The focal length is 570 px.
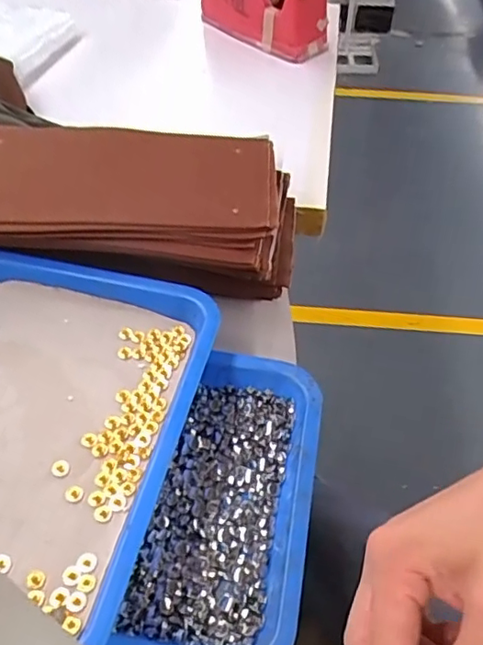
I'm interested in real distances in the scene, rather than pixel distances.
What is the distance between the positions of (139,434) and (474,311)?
2156mm

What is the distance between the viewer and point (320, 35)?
775mm

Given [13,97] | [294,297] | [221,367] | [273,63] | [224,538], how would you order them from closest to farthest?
[224,538] → [221,367] → [13,97] → [273,63] → [294,297]

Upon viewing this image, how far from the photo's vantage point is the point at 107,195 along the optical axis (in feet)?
1.549

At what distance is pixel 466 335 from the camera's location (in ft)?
4.545

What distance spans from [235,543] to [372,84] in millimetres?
2154

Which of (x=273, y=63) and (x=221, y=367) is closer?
(x=221, y=367)

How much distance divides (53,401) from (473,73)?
250.4 centimetres

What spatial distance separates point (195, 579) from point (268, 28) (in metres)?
0.693

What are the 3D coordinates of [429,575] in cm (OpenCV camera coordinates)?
(8.1, 10.9, 23.6)

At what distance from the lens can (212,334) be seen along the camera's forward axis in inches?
16.59

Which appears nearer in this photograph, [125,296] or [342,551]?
[125,296]

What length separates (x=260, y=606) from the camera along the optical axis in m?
0.338

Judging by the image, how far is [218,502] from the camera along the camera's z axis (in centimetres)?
38.5

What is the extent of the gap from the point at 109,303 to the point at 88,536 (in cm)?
18.5

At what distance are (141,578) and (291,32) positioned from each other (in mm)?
678

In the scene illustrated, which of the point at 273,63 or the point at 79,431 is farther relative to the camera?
the point at 273,63

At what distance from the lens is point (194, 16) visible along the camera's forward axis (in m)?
0.870

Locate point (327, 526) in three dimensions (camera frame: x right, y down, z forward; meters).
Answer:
(0.081, 0.193, 0.523)

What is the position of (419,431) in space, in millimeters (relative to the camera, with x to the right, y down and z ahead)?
(482, 295, 1508)

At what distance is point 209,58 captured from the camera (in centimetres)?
88.5

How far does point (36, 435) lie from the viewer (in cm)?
38.5

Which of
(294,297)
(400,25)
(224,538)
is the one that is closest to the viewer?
(224,538)
